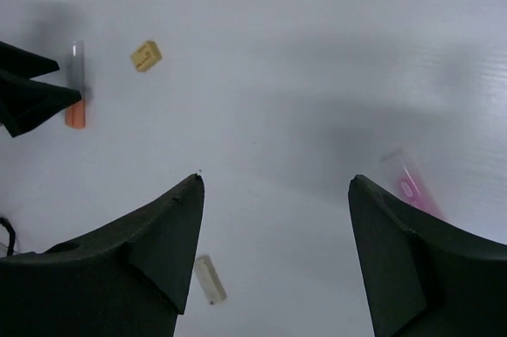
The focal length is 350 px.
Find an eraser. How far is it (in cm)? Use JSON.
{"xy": [208, 278], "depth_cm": 39.0}
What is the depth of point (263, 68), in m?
0.332
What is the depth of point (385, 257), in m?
0.101
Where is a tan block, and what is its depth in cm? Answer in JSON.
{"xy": [146, 57], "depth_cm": 38.3}
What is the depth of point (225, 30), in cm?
34.5
